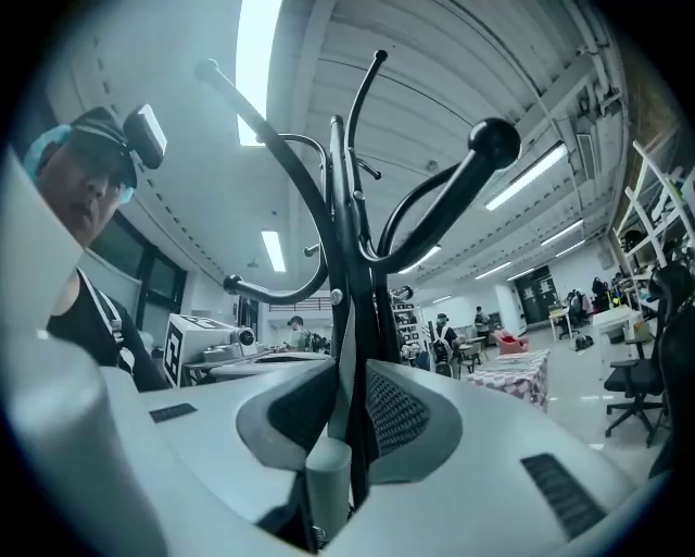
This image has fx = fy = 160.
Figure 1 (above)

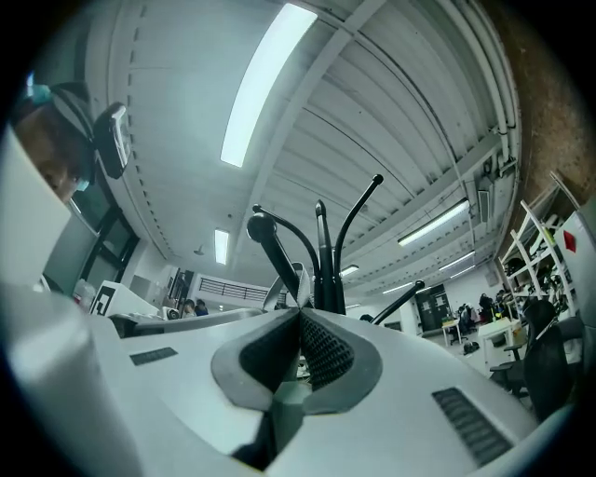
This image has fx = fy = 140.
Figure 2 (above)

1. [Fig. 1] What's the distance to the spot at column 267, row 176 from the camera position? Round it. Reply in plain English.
145cm, roughly.
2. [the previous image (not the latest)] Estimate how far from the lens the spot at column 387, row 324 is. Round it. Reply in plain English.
It's about 13cm away.
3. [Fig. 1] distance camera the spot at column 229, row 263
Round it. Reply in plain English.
It's 305cm away.
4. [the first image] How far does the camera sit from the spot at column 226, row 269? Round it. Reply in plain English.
Somewhere near 331cm.
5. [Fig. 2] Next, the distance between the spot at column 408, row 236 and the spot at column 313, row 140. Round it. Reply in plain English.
Close to 190cm.
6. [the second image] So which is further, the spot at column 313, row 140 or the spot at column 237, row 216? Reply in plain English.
The spot at column 237, row 216, by depth.
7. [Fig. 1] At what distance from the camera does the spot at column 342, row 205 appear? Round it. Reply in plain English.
That's 16cm.
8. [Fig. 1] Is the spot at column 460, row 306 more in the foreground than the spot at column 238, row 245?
no
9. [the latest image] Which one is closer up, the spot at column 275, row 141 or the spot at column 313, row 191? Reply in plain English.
The spot at column 275, row 141, by the look of it.
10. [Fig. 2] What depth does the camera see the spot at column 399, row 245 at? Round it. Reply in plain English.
Close to 271cm.
